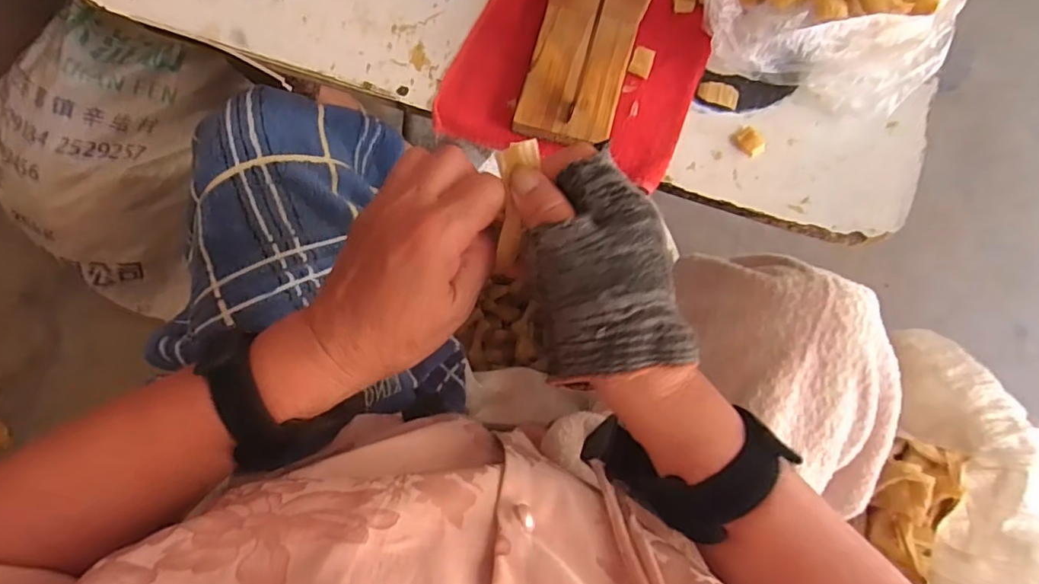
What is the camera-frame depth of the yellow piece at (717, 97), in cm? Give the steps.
Edge pixels: (698, 86), (738, 102)
Real span across the line of sight ≈ 2.8 cm
Span in pixels = sqrt((738 - 698)^2 + (102 - 86)^2) = 43 px
Focal length ≈ 560 px
Depth = focal length * real span / span in pixels = 560 * 2.8 / 43 = 36.5 cm
